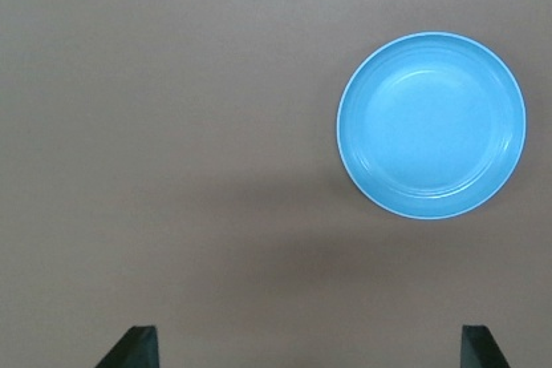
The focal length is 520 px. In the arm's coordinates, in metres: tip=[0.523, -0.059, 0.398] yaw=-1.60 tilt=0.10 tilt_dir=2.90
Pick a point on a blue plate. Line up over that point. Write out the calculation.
Blue plate: at (433, 109)
Where the gripper would land: (341, 134)
Error right in the image ~ 0.097 m
Error up in the image ~ 0.020 m
Image right, in the arm's axes = (cos(yaw), sin(yaw)) = (cos(-1.60), sin(-1.60)) = (-0.029, -1.000)
Image up, in the arm's axes = (-sin(yaw), cos(yaw)) = (1.000, -0.029)
Move = error right * image right + error up * image up = 0.097 * (-0.029, -1.000) + 0.020 * (1.000, -0.029) = (0.017, -0.098) m
Goal = tip + move = (0.523, -0.059) + (0.017, -0.098) = (0.540, -0.157) m
Length of the move = sqrt(0.017**2 + (-0.098)**2) = 0.099 m
Already lined up (within 0.02 m)? 0.099 >= 0.02, so no
